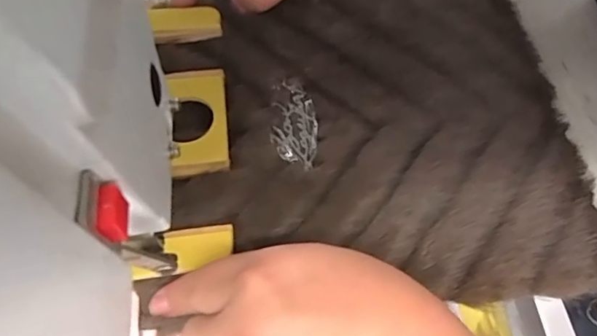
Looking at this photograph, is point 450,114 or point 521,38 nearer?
point 450,114

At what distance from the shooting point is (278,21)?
1.088 feet

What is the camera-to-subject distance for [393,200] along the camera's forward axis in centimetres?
26.9

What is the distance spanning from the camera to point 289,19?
0.331m

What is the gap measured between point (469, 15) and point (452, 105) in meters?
0.078

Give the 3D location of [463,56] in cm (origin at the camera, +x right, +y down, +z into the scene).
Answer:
(11.3, -7.6, 31.0)

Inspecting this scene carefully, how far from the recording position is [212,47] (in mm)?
323

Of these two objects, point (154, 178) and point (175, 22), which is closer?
point (154, 178)

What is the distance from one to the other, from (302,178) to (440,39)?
0.461 feet

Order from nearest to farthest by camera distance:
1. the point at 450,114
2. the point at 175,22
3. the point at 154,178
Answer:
the point at 154,178 < the point at 450,114 < the point at 175,22

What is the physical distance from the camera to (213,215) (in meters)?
0.262

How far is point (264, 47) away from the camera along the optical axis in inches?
12.67

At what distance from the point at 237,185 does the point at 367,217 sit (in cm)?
7.6

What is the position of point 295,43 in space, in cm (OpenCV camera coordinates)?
(-0.2, -8.6, 32.3)

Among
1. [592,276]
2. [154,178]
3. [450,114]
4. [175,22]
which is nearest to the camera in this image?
[154,178]

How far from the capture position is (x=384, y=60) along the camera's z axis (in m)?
0.314

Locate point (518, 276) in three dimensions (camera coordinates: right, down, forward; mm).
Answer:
(119, 59, 245)

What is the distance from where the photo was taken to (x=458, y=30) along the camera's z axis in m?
0.317

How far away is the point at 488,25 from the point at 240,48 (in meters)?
0.179

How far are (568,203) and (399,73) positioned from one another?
132 millimetres

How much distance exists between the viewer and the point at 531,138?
282 mm

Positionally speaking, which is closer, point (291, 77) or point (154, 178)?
point (154, 178)

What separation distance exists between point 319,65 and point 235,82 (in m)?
0.057
